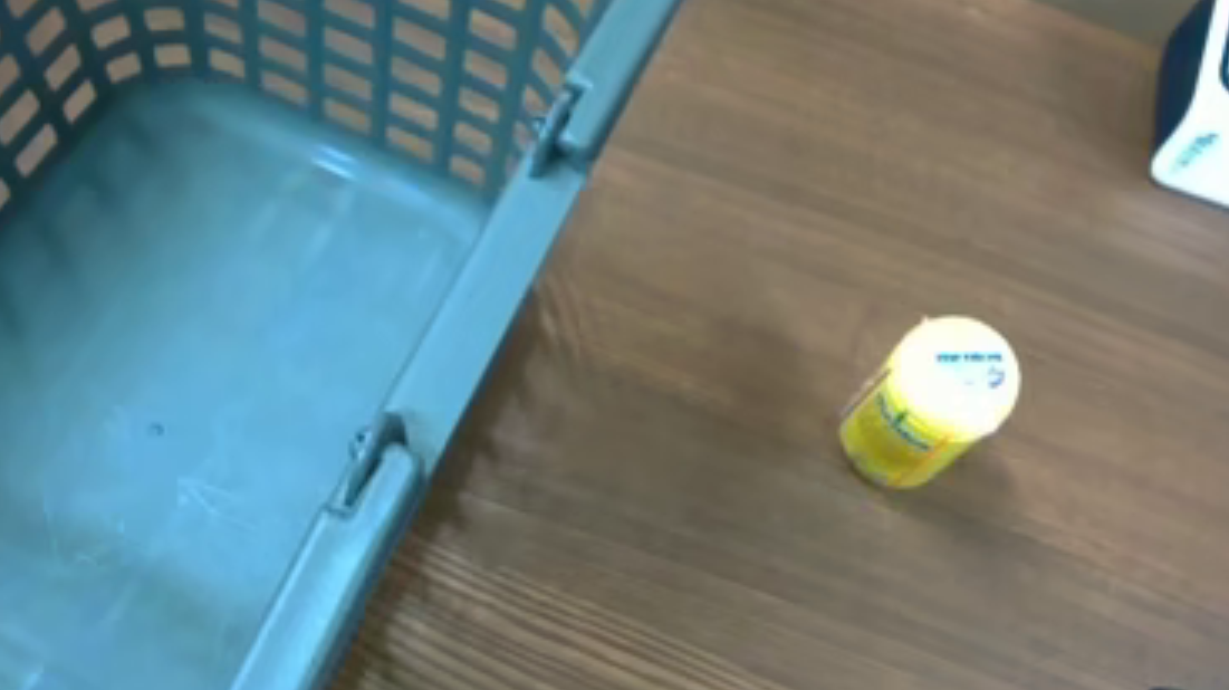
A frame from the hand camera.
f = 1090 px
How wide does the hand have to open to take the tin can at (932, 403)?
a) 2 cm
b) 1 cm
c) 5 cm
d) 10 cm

c) 5 cm

